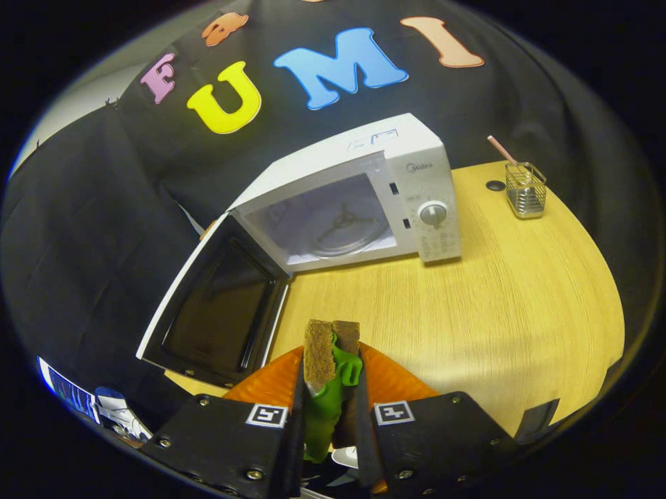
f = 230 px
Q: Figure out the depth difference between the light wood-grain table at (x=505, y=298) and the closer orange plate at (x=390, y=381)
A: 19.1cm
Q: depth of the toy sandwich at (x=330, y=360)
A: 10.6cm
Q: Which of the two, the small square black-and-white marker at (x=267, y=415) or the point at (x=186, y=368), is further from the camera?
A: the point at (x=186, y=368)
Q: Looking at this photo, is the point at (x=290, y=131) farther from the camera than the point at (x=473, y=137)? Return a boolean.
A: true
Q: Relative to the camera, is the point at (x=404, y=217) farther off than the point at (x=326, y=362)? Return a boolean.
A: true
